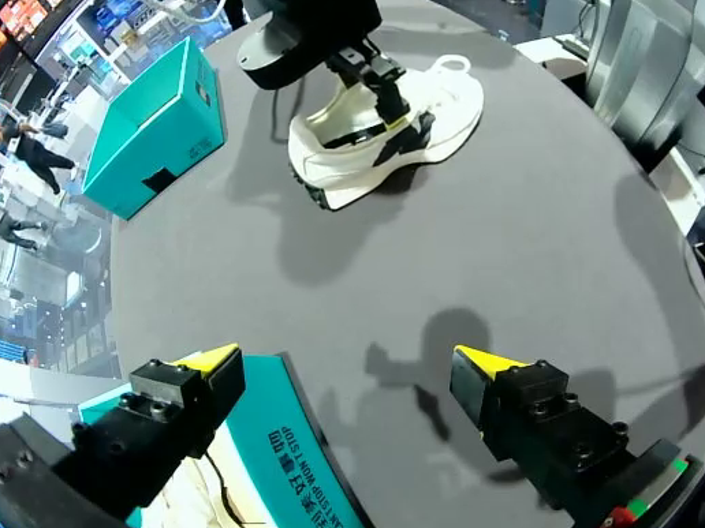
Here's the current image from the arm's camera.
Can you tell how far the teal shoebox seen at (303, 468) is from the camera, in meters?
0.230 meters
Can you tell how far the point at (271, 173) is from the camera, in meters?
0.418 meters
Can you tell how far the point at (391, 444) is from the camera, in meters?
0.272 meters
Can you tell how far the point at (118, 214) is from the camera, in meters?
0.462 meters
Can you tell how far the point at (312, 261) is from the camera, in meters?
0.357 meters
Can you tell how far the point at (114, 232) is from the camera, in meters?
0.504 meters
